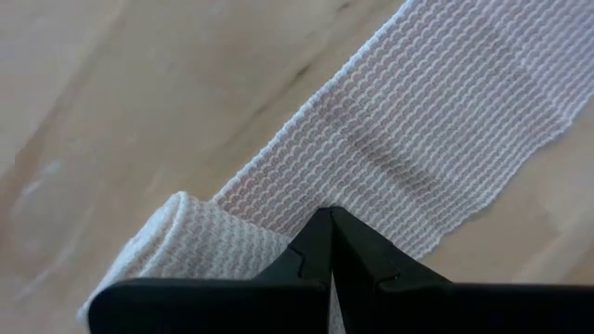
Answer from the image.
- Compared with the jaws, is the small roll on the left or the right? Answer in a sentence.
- To center on the small roll, the arm must translate left.
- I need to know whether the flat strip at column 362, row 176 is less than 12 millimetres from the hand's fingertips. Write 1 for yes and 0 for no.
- 0
